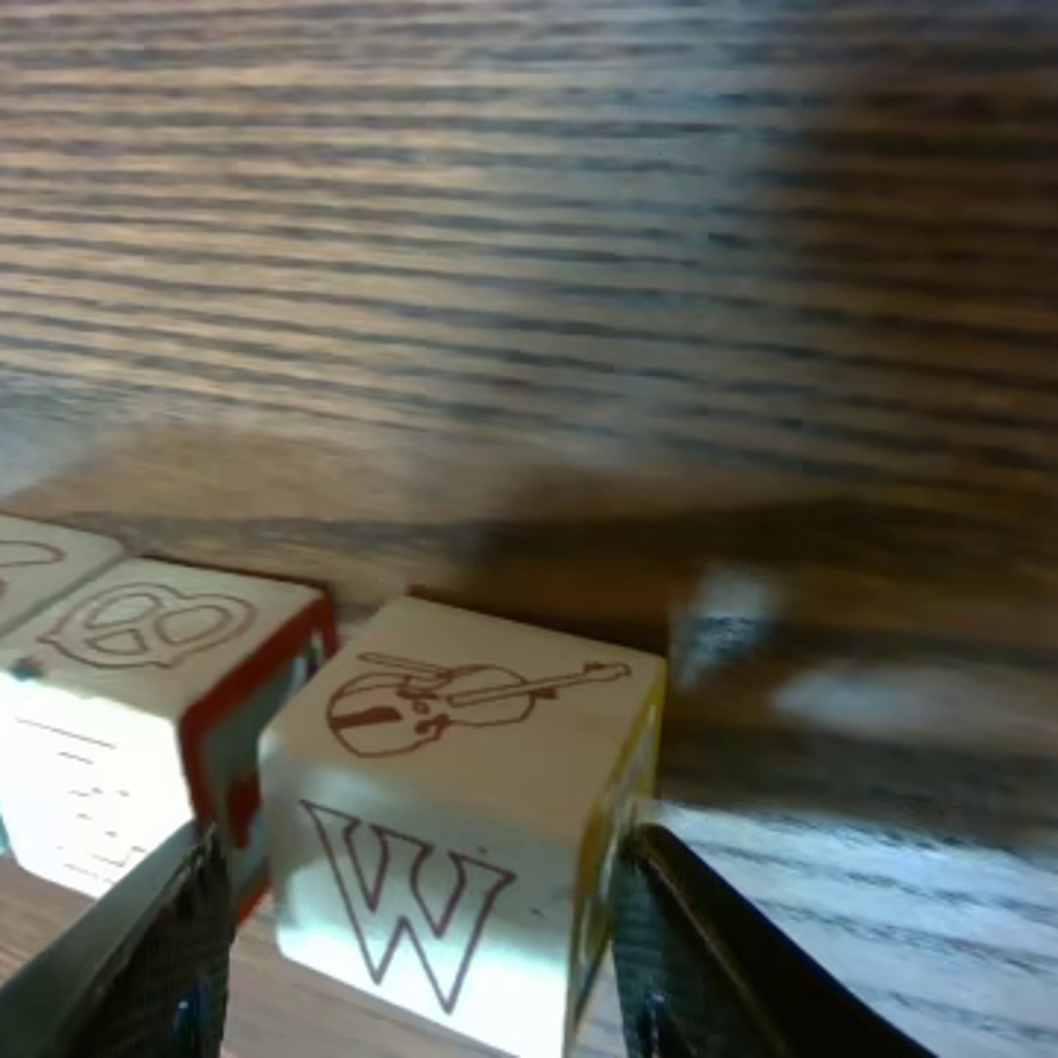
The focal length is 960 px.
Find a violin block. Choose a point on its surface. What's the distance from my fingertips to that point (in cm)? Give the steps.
Where the fingertips would meet: pixel (415, 875), depth ~ 9.5 cm
Violin block: pixel (462, 745), depth ~ 8.6 cm
Ahead = object depth - fingertip depth = 8.6 - 9.5 = -0.9 cm
Right of the fingertips ~ 0.4 cm
Down from the fingertips ~ -1.5 cm
Distance = sqrt(ahead**2 + right**2 + down**2) = sqrt((-0.9)**2 + 0.4**2 + (-1.5)**2) = 1.8 cm
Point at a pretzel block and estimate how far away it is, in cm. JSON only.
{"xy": [127, 692], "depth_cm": 9.5}
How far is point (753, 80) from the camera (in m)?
0.07
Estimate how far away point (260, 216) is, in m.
0.10
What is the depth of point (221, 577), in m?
0.12
